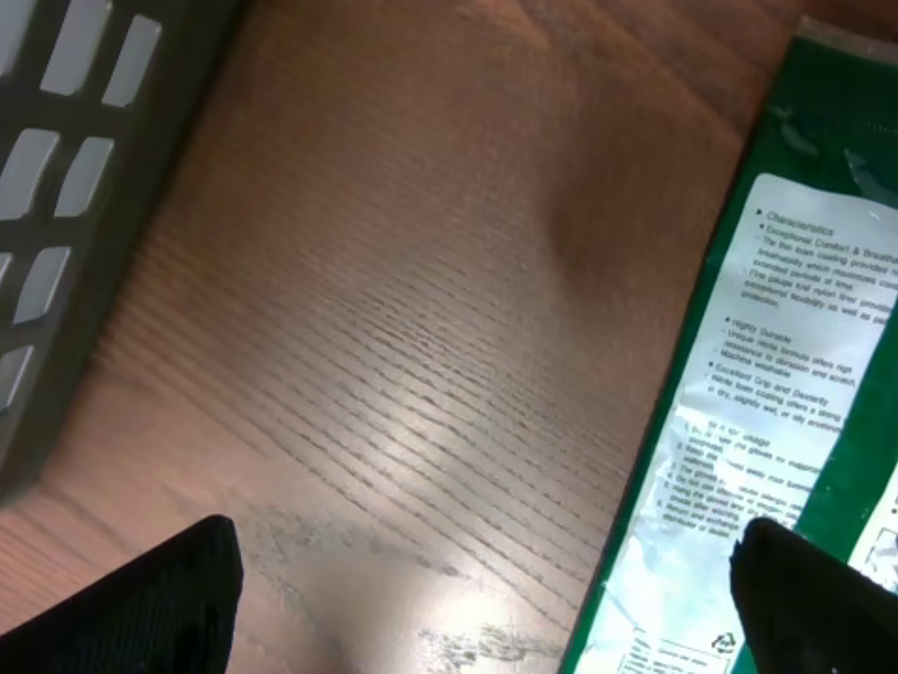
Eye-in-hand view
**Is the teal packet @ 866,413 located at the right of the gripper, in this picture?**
yep

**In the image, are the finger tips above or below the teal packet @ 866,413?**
below

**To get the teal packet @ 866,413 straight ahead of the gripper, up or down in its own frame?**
down

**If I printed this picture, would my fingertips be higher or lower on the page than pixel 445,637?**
higher

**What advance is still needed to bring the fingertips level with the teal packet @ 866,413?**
8.7 centimeters

